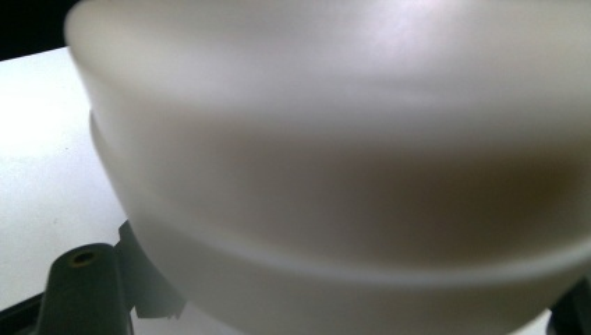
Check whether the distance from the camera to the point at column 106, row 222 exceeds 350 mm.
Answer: no
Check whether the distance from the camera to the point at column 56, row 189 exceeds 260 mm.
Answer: no
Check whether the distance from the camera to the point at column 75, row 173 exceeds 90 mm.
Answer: yes
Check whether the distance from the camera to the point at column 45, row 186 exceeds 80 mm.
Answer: yes
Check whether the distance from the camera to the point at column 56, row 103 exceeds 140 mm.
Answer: yes
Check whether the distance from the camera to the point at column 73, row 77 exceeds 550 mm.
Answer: no
